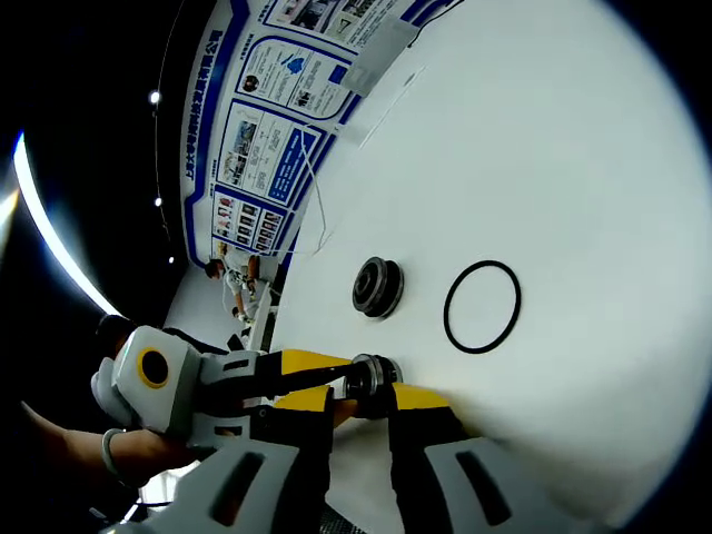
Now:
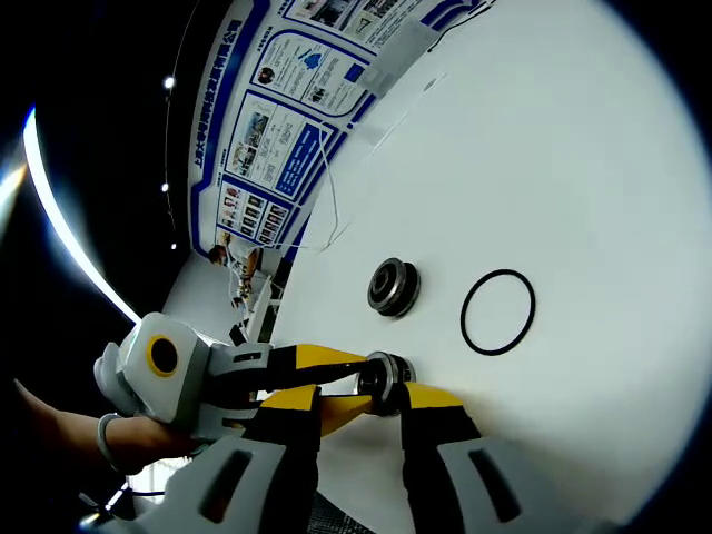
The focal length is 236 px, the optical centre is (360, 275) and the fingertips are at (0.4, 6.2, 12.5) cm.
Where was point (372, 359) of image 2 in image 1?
[357, 362]
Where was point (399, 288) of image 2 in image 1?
[381, 288]
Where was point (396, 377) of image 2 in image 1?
[381, 379]
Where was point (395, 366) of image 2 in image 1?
[379, 368]
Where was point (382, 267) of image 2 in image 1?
[364, 267]
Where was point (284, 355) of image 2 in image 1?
[270, 361]
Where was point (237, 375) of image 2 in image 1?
[227, 383]
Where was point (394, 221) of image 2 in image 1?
[377, 220]
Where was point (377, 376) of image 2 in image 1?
[362, 379]
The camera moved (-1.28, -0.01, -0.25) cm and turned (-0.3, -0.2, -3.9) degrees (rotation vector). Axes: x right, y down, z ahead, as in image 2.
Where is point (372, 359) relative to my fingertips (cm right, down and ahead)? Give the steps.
In image 1: (357, 362)
Lens distortion: small
Corrected for the turn = (357, 362) rotated by (0.3, 0.2, 3.9) degrees = (352, 360)
Shift in x = 352 - 372 = -20 px
Pixels from centre = 352 - 360 = -8 px
Depth = (focal length * move right - pixels from centre * move ahead) / shift = (236 * (-1.28) - (-8) * (-0.25)) / (-20) = (-302.08 - 2) / (-20) = -304.08 / (-20) = 15.2 cm
Right of the camera ≈ 0.8 cm
Down from the camera ≈ 5.7 cm
Offset = (right, down, depth) - fingertips = (0.8, 5.7, 15.2) - (0.4, 6.2, 12.5) = (0.4, -0.5, 2.7) cm
Between the fingers? no
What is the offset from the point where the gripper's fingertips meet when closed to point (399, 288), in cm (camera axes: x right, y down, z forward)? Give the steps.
In image 1: (381, 288)
Lens distortion: small
Corrected for the turn = (381, 288) rotated by (0.3, 0.2, 3.9) degrees = (381, 288)
Shift in x = 381 - 399 = -18 px
Pixels from centre = 381 - 360 = 21 px
Depth = (focal length * move right - pixels from centre * move ahead) / shift = (236 * (-1.28) - 21 * (-0.25)) / (-18) = (-302.08 - (-5.25)) / (-18) = -296.83 / (-18) = 16.5 cm
Right of the camera = (x - centre x) * depth / focal length = (399 - 360) * 16.5 / 236 = 2.7 cm
Down from the camera = (y - centre y) * depth / focal length = (288 - 275) * 16.5 / 236 = 0.9 cm
Offset = (right, down, depth) - fingertips = (2.7, 0.9, 16.5) - (0.4, 6.2, 12.5) = (2.3, -5.3, 4.0) cm
Between the fingers? no
